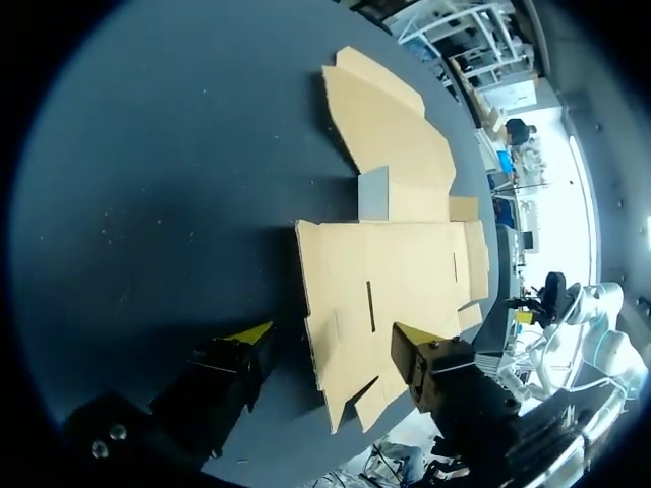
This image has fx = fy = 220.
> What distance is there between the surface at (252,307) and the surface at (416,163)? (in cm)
23.4 centimetres.
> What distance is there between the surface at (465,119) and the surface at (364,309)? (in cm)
75.2 centimetres.
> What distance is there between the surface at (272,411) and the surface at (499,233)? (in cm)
123.9 centimetres.
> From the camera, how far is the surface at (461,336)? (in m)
0.305 metres.
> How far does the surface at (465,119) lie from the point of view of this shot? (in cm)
52.8 centimetres.
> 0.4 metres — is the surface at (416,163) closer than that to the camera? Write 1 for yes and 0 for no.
1
